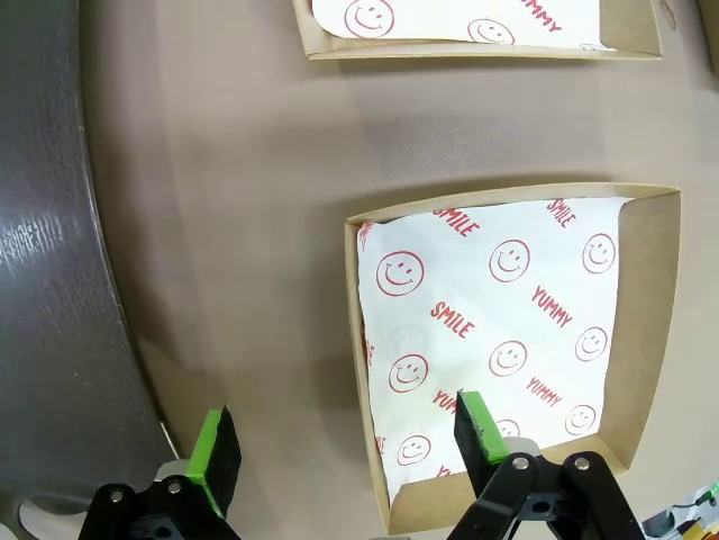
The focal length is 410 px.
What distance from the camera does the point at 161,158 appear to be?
0.14 m

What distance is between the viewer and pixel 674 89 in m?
0.14

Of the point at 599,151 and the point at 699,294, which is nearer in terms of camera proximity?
the point at 599,151

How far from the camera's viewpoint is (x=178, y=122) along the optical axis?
134 millimetres

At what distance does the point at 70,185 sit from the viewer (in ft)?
0.43

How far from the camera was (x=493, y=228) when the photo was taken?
14.9 centimetres

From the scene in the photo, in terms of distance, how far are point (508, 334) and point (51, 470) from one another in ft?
0.86

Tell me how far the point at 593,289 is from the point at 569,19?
0.12 metres

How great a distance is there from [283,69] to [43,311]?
0.15 m

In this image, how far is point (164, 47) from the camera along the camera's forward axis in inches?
4.92

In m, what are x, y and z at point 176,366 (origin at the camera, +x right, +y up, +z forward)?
(-0.075, -0.038, 0.161)

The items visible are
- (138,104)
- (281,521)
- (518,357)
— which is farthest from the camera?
(281,521)

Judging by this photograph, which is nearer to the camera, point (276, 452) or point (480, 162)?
point (480, 162)

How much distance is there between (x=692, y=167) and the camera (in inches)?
5.93

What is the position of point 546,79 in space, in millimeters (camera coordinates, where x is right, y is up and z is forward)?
(78, 79, 137)

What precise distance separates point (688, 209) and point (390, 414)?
0.602 ft

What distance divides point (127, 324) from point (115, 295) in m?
0.01

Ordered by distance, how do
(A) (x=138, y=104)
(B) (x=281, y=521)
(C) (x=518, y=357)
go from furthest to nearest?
(B) (x=281, y=521), (C) (x=518, y=357), (A) (x=138, y=104)

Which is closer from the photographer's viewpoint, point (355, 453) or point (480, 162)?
point (480, 162)

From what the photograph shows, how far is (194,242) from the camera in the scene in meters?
0.15

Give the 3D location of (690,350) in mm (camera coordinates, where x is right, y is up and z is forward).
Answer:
(203, -44, 182)

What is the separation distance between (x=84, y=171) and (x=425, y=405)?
17.4 cm

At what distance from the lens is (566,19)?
121 mm
